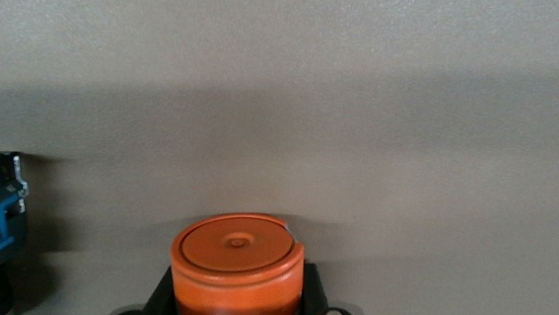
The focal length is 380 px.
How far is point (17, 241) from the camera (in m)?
0.14
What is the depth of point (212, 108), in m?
0.14
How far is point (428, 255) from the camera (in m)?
0.16
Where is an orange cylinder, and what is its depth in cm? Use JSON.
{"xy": [237, 262], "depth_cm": 12.2}
